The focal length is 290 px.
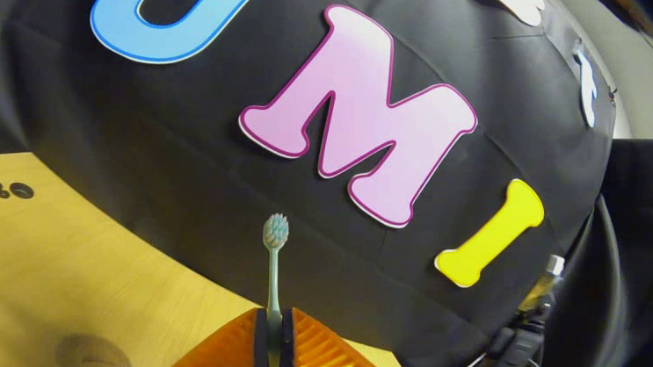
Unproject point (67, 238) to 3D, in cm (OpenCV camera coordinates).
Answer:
(-42.6, 10.6, 31.1)

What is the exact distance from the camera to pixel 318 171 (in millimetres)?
437

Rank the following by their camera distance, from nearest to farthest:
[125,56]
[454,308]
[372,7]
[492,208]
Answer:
1. [125,56]
2. [372,7]
3. [492,208]
4. [454,308]

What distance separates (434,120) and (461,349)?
2.476ft

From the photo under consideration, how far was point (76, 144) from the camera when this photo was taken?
0.372m

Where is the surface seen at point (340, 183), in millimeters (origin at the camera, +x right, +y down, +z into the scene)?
(23, -1, 451)

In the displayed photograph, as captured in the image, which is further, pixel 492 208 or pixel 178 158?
pixel 492 208

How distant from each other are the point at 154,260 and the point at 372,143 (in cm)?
46.9

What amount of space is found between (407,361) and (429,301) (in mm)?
285

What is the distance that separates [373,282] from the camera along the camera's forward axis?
20.70 inches

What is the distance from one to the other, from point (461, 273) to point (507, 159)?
0.295 metres

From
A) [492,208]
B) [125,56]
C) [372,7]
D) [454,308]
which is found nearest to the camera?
[125,56]

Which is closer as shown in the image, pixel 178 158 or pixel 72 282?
pixel 72 282

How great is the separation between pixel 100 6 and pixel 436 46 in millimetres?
606

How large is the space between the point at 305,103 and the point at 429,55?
0.251 m

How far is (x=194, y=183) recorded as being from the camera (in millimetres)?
421

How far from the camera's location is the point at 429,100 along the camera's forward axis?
0.444 m

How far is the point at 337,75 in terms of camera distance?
0.400 meters

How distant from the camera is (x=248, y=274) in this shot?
49.4 centimetres

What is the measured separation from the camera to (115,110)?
358 mm

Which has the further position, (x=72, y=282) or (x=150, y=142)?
(x=150, y=142)

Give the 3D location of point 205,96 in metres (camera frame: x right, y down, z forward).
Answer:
(-0.177, -0.152, 0.374)

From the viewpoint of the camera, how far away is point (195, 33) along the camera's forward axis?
336mm
